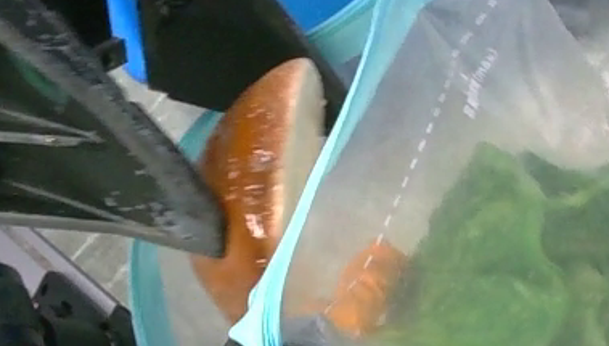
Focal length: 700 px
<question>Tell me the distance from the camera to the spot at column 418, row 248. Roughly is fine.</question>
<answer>It's about 163 millimetres away.</answer>
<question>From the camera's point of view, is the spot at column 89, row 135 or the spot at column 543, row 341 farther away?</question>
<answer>The spot at column 543, row 341 is the more distant one.</answer>
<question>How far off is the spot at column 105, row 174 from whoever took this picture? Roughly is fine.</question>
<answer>The spot at column 105, row 174 sits about 164 millimetres away.</answer>
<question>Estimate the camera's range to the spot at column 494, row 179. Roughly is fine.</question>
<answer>183 millimetres from the camera.</answer>
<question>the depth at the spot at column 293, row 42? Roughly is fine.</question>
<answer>Depth: 205 millimetres.</answer>
